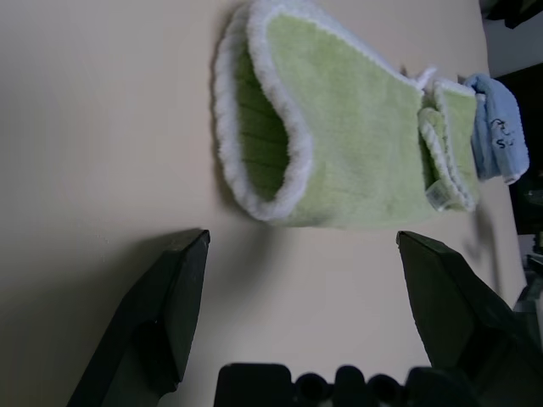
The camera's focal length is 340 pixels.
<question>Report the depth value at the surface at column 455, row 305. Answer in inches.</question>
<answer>3.2 in.</answer>
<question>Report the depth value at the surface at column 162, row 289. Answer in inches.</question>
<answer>3.2 in.</answer>
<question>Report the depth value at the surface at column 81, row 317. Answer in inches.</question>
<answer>3.8 in.</answer>
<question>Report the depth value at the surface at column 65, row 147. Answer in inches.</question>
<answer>3.8 in.</answer>
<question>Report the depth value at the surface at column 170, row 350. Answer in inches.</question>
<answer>3.1 in.</answer>
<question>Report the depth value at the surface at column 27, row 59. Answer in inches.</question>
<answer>3.6 in.</answer>
